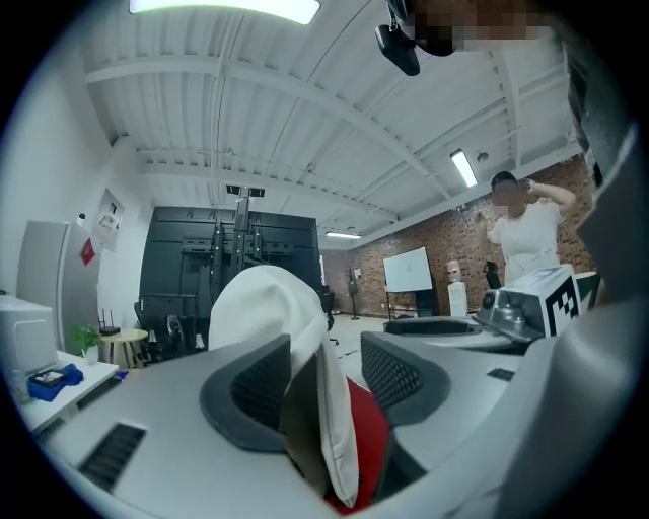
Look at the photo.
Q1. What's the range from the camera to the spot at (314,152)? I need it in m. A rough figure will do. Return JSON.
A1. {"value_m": 2.2}

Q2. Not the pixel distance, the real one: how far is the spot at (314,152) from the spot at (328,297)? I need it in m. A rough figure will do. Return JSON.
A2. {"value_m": 2.6}

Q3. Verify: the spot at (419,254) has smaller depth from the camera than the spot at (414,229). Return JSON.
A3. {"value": true}

